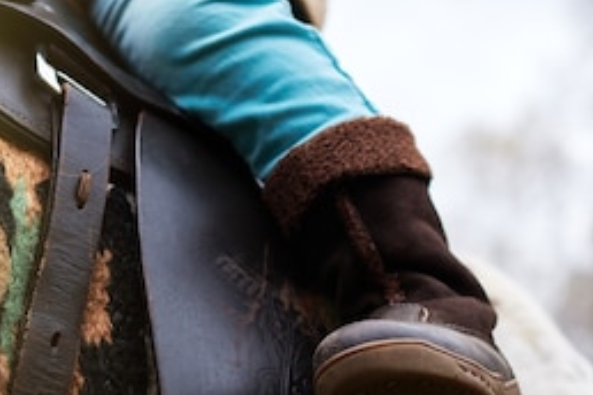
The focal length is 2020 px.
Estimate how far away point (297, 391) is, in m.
0.94
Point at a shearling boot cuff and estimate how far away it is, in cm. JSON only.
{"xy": [339, 164], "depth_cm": 91.7}
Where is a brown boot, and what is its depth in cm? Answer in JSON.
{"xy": [394, 297], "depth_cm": 90.9}
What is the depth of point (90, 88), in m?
0.93
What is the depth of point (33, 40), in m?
0.92
